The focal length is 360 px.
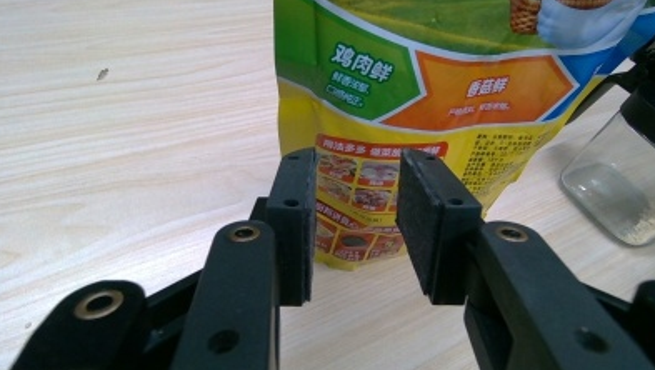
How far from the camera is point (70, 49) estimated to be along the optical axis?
289 mm

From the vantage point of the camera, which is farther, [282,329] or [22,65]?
[22,65]

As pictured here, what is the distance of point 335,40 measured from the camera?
104 mm

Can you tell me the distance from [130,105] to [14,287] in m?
0.14

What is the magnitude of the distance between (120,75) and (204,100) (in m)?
0.07

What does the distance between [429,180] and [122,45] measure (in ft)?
1.01

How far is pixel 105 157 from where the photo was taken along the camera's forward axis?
22.8cm

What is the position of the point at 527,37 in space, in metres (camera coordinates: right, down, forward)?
(0.065, -0.048, 0.114)

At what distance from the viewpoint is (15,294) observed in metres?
0.17

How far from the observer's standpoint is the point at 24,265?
180mm

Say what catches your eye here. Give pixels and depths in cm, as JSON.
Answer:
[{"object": "jar", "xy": [625, 187], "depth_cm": 22.8}, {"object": "pouch", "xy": [449, 89], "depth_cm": 11.9}]

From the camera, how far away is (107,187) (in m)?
0.21

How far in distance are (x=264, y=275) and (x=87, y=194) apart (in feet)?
0.64

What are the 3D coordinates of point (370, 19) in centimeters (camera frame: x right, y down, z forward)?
(1.2, -4.7, 10.1)

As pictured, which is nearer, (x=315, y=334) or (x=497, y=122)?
(x=497, y=122)

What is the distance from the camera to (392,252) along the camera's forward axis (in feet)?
0.63

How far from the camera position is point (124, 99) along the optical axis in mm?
262

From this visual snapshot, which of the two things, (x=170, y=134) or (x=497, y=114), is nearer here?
(x=497, y=114)
